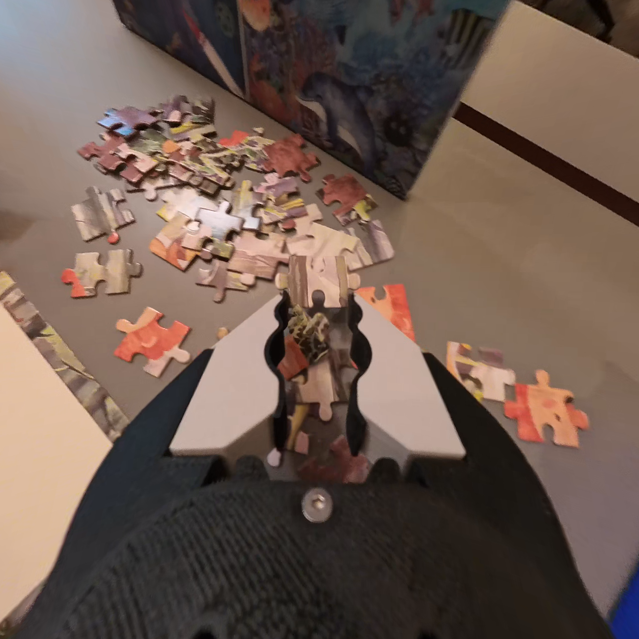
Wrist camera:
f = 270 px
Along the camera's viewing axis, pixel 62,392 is 15 centimetres out.
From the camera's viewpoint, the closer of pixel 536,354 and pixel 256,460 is pixel 256,460.
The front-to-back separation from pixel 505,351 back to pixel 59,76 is 5 centimetres.
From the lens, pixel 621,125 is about 22 centimetres away.
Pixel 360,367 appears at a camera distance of 11 centimetres.
